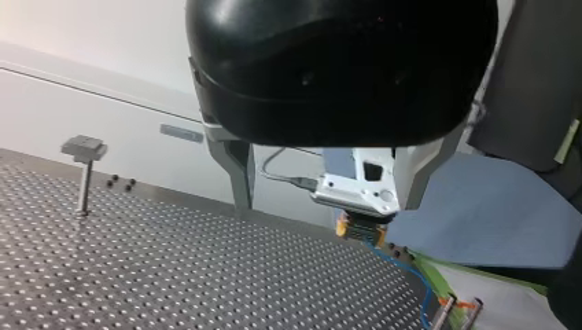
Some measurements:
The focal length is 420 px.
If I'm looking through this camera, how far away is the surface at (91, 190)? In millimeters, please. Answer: Approximately 664 millimeters.
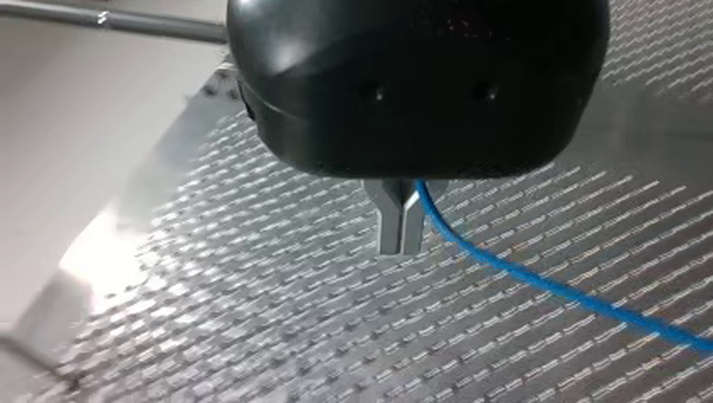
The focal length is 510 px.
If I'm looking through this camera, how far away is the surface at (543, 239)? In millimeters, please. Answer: Approximately 389 millimeters.
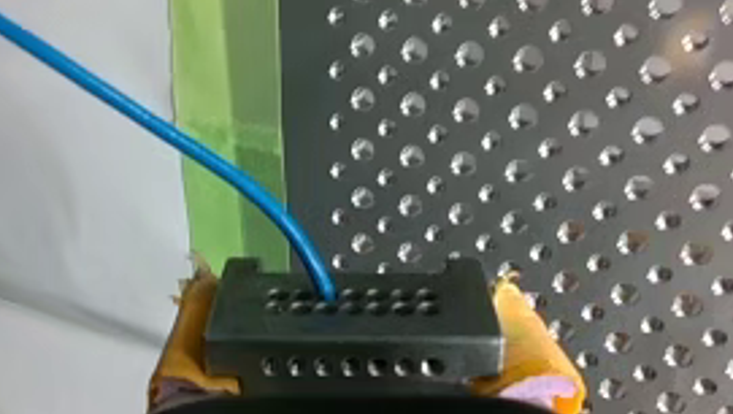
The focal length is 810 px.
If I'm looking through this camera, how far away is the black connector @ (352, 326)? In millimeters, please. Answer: Approximately 115 millimeters.
